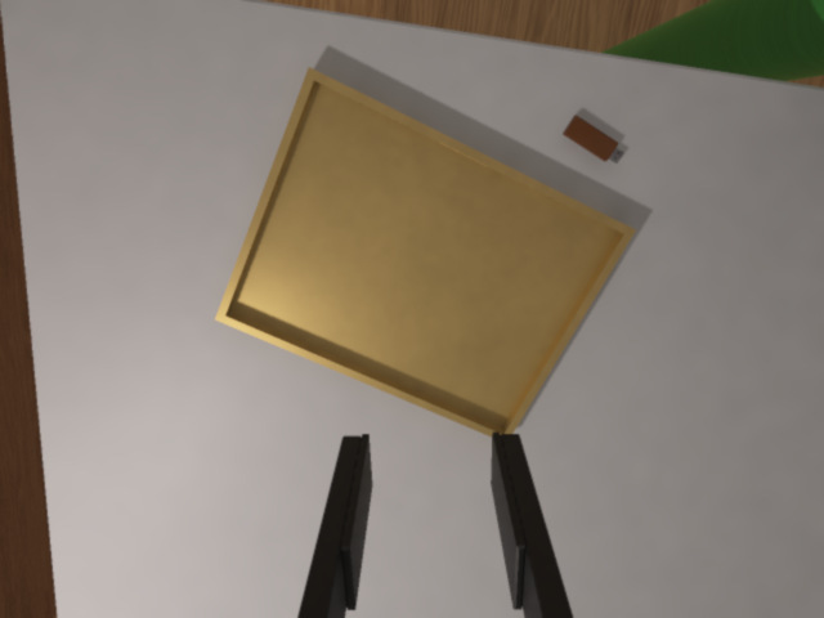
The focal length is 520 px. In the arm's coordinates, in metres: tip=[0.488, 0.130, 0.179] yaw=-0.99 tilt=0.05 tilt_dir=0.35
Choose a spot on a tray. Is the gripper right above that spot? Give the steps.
Tray: at (416, 260)
Where the gripper would land: (423, 268)
Gap right in the picture: about -0.004 m
Gap up in the picture: about 0.006 m
Picture right, in the arm's axes = (cos(yaw), sin(yaw)) = (cos(-0.99), sin(-0.99)) = (0.549, -0.836)
Picture up, in the arm's axes = (-sin(yaw), cos(yaw)) = (0.836, 0.549)
Move = gap right * picture right + gap up * picture up = -0.004 * (0.549, -0.836) + 0.006 * (0.836, 0.549) = (0.003, 0.007) m
New position = tip + move = (0.488, 0.130) + (0.003, 0.007) = (0.491, 0.137) m
Distance to move = sqrt(0.003^2 + 0.007^2) = 0.008 m
Lined up (within 0.02 m)? 0.008 < 0.02, so yes
